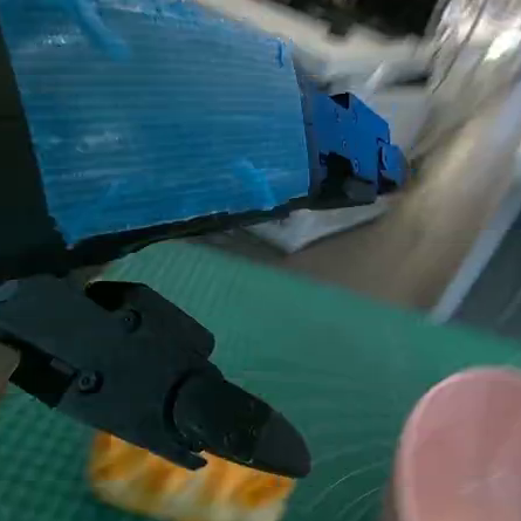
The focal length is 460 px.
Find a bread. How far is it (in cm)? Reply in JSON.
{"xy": [178, 493], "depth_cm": 24.1}
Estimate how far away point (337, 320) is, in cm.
43.4
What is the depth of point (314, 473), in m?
0.304
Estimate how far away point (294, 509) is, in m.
0.281
